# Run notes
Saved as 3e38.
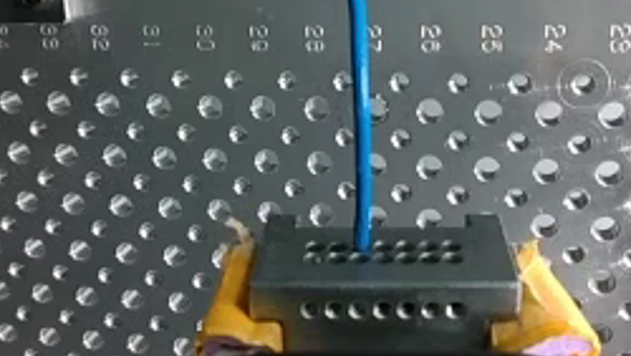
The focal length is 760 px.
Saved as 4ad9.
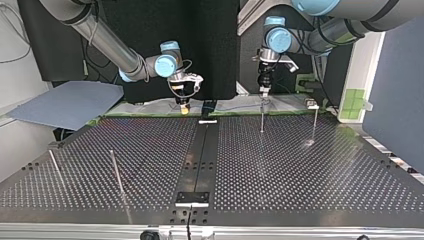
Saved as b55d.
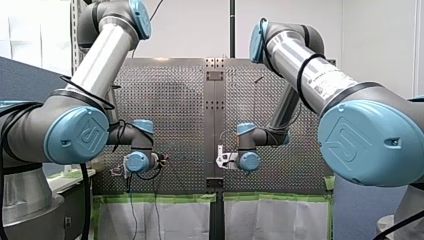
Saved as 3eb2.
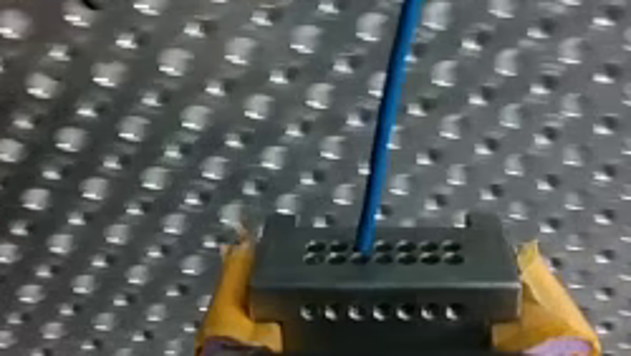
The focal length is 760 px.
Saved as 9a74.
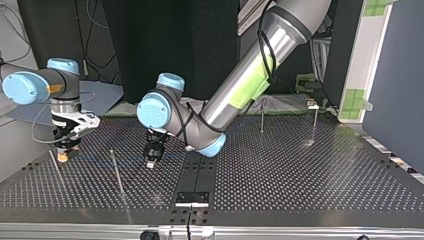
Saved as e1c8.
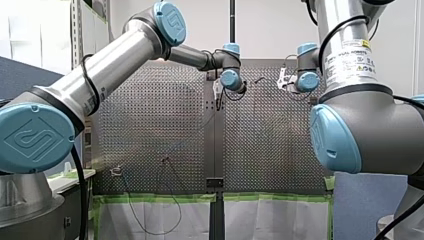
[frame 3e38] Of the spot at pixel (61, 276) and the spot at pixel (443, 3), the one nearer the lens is the spot at pixel (443, 3).
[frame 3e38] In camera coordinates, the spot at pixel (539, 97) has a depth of 247 millimeters.
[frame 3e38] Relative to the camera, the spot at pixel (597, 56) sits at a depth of 238 millimeters.
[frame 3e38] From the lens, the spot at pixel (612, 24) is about 234 millimeters away.
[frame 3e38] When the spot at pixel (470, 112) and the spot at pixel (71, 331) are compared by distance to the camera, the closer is the spot at pixel (470, 112).
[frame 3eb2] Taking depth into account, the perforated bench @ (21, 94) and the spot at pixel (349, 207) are 111 millimeters apart.
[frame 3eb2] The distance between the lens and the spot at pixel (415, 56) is 231 millimeters.
